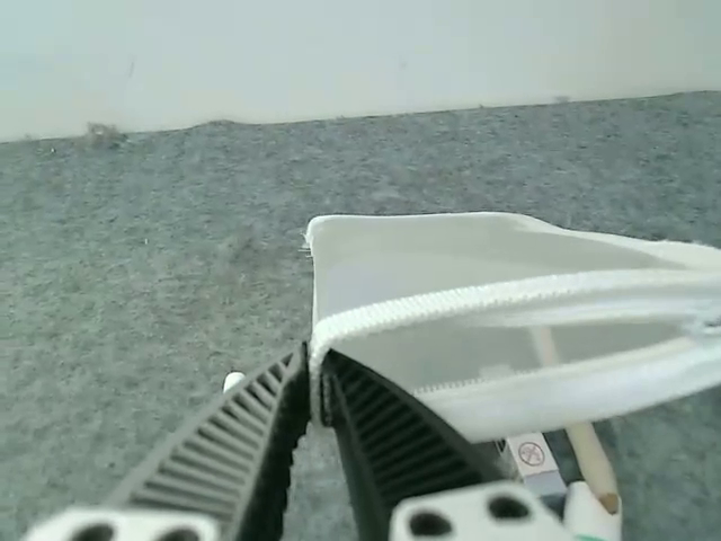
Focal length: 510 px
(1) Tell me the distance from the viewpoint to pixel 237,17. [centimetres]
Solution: 38.8 cm
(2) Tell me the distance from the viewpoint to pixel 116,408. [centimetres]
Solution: 23.7 cm
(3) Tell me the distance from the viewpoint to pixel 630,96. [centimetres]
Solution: 41.9 cm
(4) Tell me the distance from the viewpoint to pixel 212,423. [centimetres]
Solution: 9.4 cm
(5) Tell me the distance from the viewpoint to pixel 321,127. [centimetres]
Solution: 38.8 cm
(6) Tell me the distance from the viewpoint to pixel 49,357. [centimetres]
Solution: 25.8 cm
